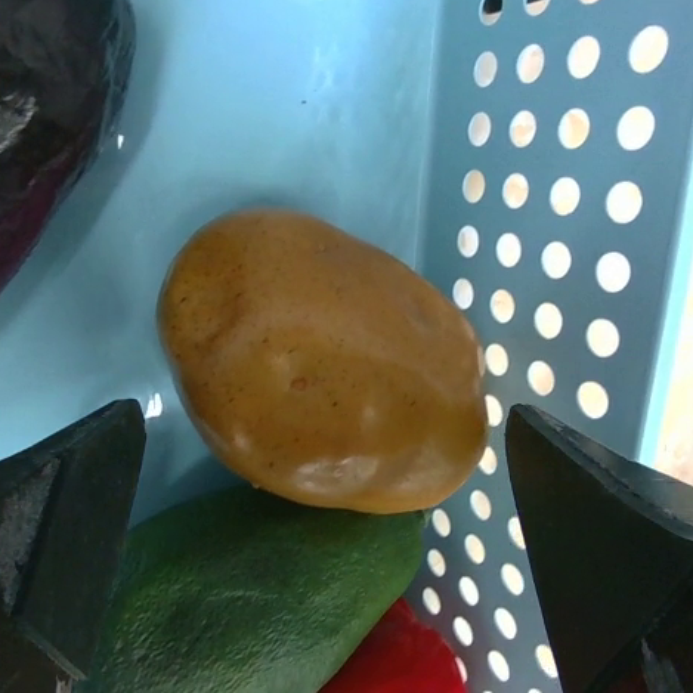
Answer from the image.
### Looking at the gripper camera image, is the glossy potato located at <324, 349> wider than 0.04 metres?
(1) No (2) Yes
(2)

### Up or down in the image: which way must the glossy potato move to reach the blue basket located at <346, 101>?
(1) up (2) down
(1)

